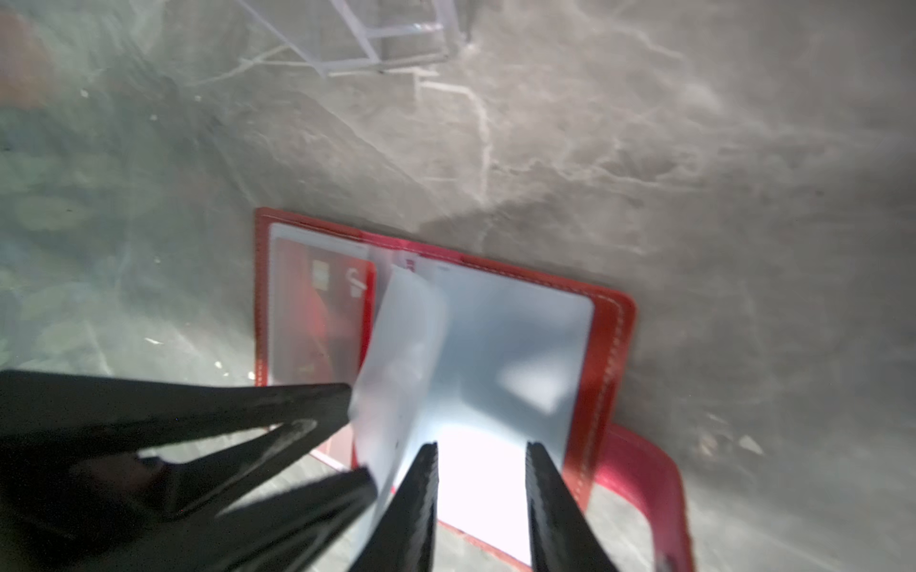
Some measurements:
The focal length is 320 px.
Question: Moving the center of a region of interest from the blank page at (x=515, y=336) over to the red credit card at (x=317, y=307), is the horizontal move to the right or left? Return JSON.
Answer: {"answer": "left"}

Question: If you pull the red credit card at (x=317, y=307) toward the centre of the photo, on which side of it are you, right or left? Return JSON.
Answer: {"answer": "right"}

